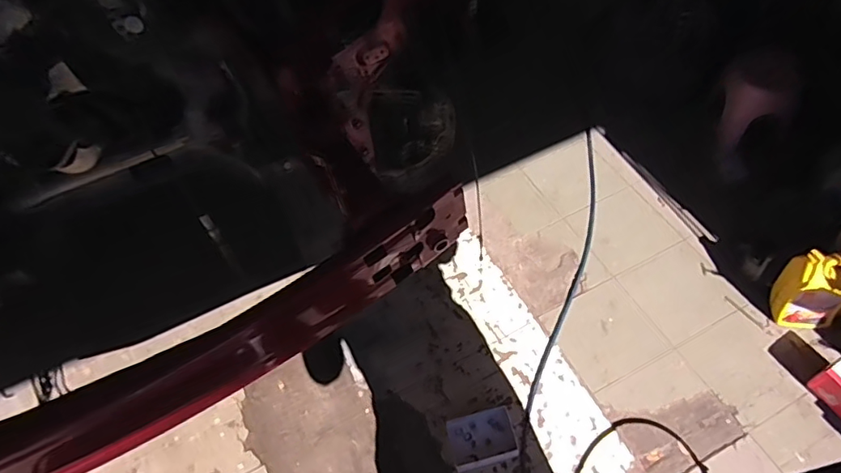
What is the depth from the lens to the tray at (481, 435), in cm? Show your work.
Edges: (448, 448), (514, 429)
Real size parallel to the image plane ~ 19.6 cm
Apparent size = sqrt((514 - 448)**2 + (448 - 429)**2) = 69 px
Focal length ~ 530 px
Depth = focal length * real size / apparent size = 530 * 19.6 / 69 = 150.6 cm
